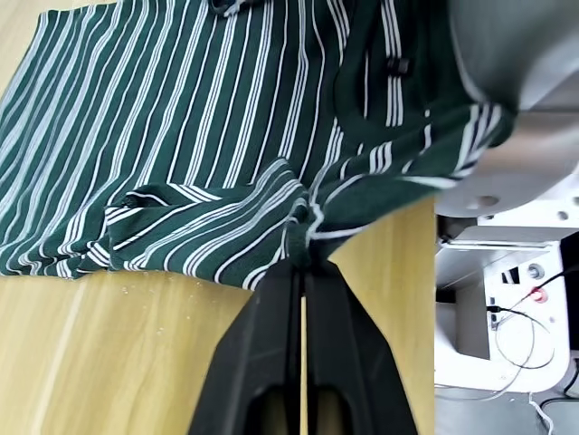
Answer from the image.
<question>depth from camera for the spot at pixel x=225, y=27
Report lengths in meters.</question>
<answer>Somewhere near 0.261 meters.</answer>
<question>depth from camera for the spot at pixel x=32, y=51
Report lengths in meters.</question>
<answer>Somewhere near 0.327 meters.</answer>
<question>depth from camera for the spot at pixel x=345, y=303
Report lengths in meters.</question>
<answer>Somewhere near 0.069 meters.</answer>
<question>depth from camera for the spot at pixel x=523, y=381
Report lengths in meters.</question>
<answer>Somewhere near 0.620 meters.</answer>
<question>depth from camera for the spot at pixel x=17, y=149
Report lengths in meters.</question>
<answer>Somewhere near 0.276 meters.</answer>
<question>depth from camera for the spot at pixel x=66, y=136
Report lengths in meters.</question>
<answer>Somewhere near 0.265 meters.</answer>
